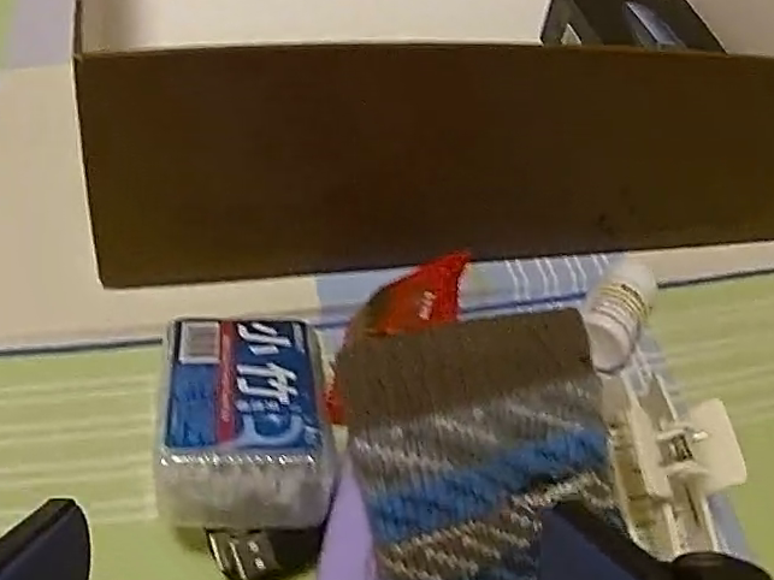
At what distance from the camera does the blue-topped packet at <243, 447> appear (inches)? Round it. ~11 in
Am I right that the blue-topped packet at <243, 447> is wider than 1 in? yes
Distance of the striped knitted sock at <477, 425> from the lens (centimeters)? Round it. ~26 cm
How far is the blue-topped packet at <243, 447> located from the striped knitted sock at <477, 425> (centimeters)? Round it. ~7 cm
